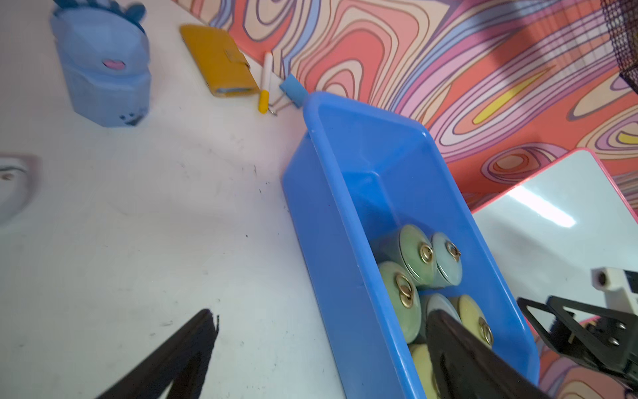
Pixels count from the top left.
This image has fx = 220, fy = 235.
Between the spot at (x=336, y=263) and the pen seen at (x=266, y=79), the distance is 31.1 cm.
Of the pen seen at (x=266, y=79) and the spot at (x=466, y=374), the one nearer the lens is the spot at (x=466, y=374).
The offset in depth of the spot at (x=569, y=375) relative to the spot at (x=410, y=160) is 12.4 cm.
The range from the camera to the blue toy seen at (x=103, y=69) is 17.8 cm.
The spot at (x=248, y=327) sits 22.8 cm from the camera.
Looking at the spot at (x=285, y=293) and the spot at (x=502, y=80), what sits nearer the lens is the spot at (x=285, y=293).
